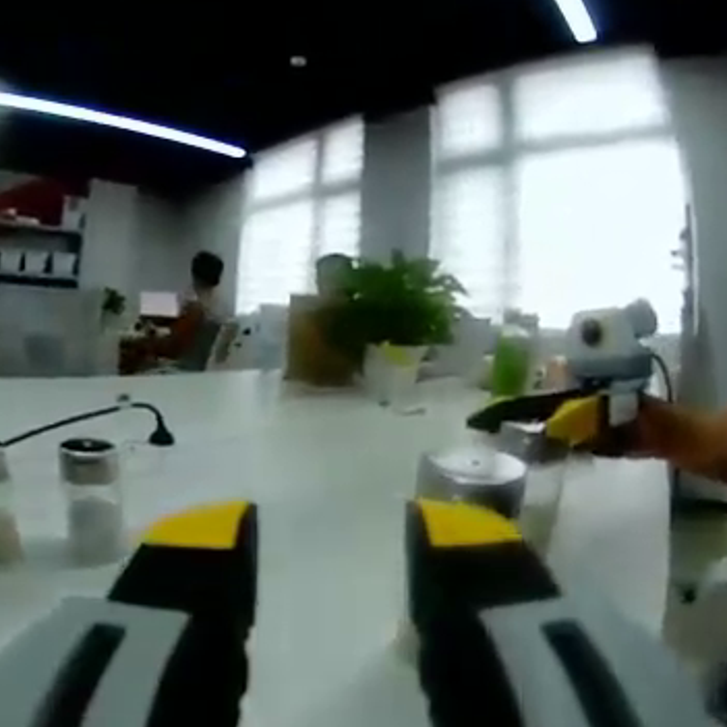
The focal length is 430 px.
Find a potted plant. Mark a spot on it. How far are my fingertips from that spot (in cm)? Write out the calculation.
Where the fingertips would meet: pixel (323, 479), depth ≈ 12.4 cm
Potted plant: pixel (394, 309), depth ≈ 109.5 cm
Ahead = object depth - fingertip depth = 109.5 - 12.4 = 97.1 cm
Right of the fingertips ≈ 16.0 cm
Down from the fingertips ≈ -5.8 cm
Total distance = √(ahead² + right² + down²) = √(97.1² + 16.0² + (-5.8)²) = 98.6 cm
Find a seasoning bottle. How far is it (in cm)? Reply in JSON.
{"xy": [90, 464], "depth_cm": 25.8}
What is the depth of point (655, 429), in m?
0.293
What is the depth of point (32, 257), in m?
3.990
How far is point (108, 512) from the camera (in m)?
0.266
